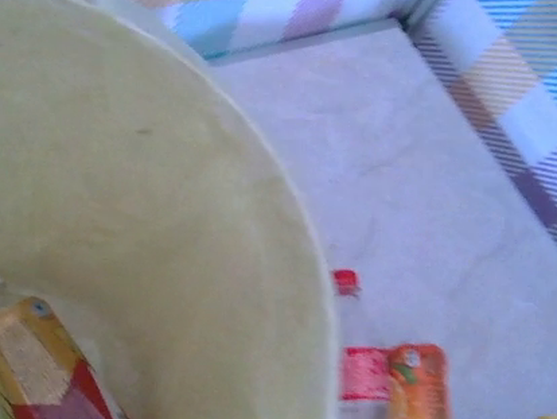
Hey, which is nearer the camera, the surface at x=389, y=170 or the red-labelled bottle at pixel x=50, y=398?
the red-labelled bottle at pixel x=50, y=398

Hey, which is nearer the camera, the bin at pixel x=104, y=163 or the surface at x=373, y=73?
the bin at pixel x=104, y=163

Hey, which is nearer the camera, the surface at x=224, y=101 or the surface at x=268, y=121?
the surface at x=224, y=101

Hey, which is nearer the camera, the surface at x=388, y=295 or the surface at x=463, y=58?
the surface at x=388, y=295

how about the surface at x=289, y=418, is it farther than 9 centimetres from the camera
yes

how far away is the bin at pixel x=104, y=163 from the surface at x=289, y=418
16.4 centimetres

